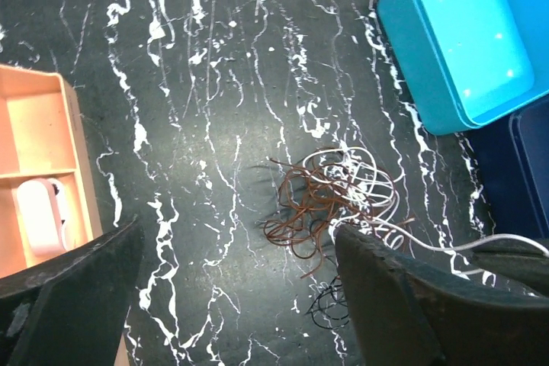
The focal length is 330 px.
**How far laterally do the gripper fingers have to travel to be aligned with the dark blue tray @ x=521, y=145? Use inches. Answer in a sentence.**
Centering the tool tip on the dark blue tray @ x=521, y=145 calls for a sideways translation of 11.9 inches to the right.

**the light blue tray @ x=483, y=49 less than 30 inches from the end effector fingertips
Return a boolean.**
True

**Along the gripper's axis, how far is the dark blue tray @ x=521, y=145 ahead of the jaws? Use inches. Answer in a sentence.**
The approach-axis offset between the TCP and the dark blue tray @ x=521, y=145 is 7.0 inches.

